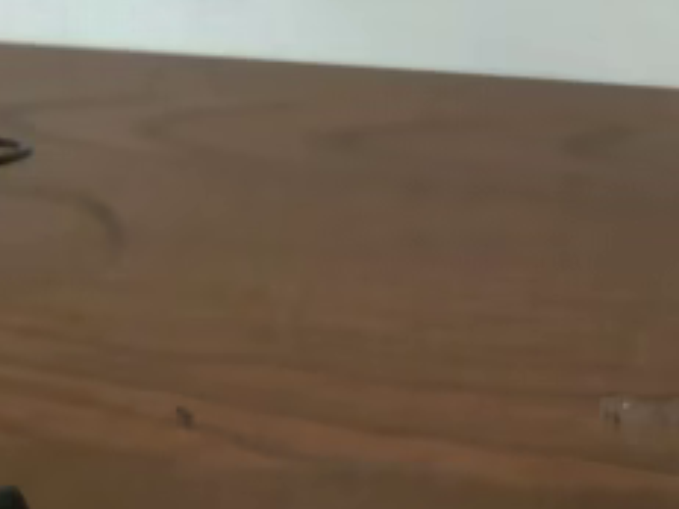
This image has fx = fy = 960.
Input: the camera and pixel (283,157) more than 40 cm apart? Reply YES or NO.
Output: YES
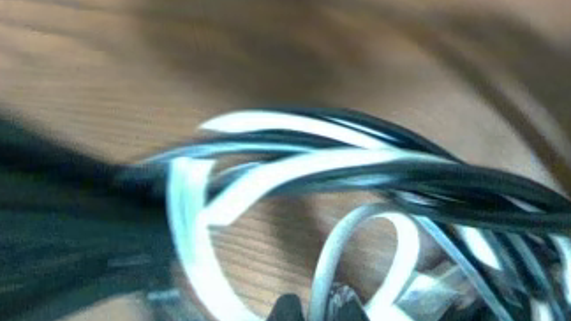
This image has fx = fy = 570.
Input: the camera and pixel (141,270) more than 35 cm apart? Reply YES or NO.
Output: NO
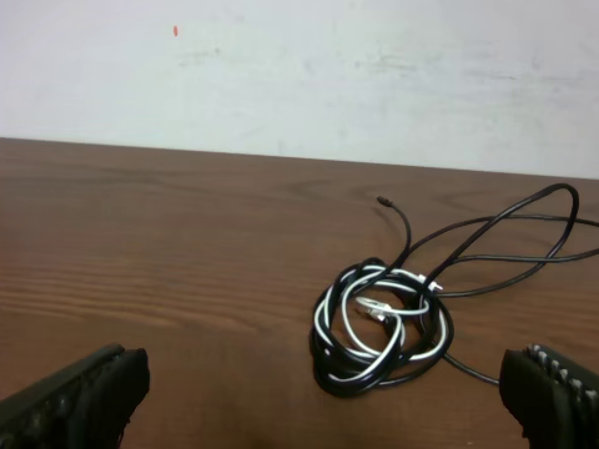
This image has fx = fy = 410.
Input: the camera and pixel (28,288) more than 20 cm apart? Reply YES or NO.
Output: YES
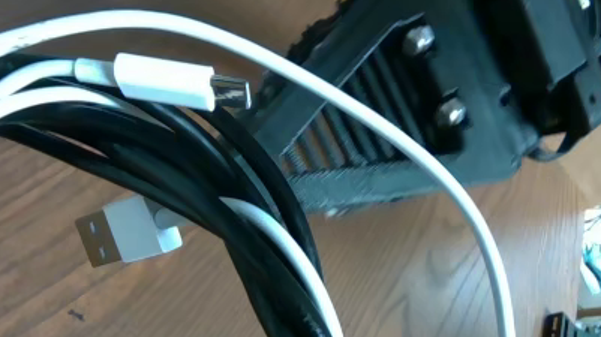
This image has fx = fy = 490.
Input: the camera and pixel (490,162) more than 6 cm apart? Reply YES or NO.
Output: YES
